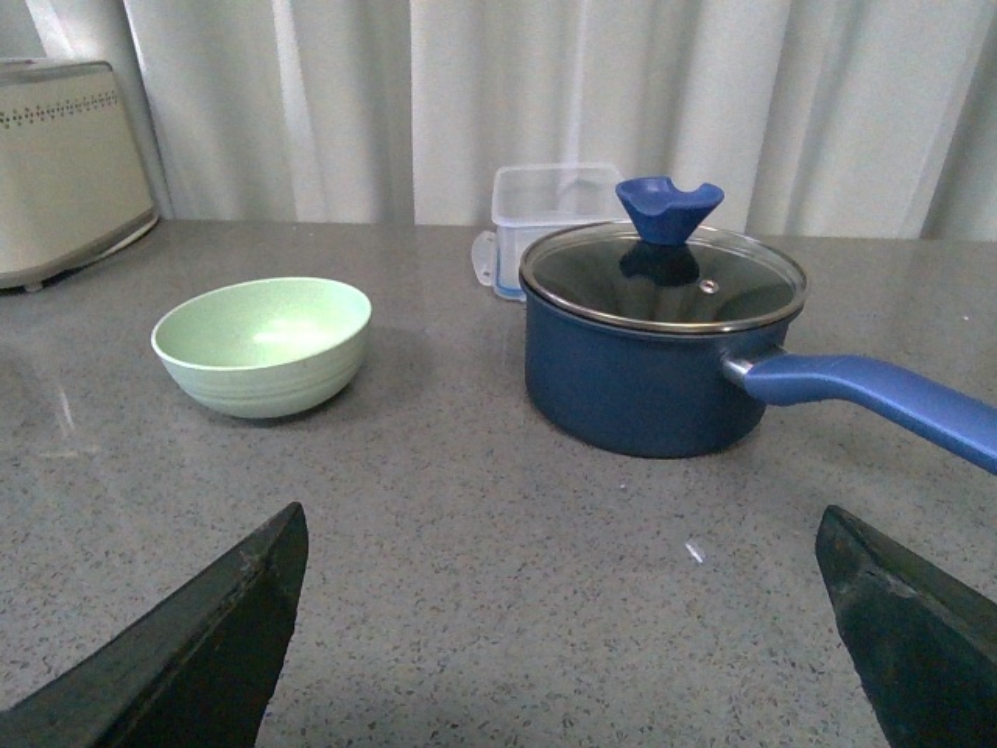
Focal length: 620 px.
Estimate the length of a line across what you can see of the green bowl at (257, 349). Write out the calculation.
True size ≈ 12.3 cm
Edges: (153, 347), (365, 347)
Size in the image = 365 − 153 = 212 px
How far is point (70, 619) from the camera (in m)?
0.268
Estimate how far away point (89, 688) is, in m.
0.062
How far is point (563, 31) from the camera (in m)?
0.638
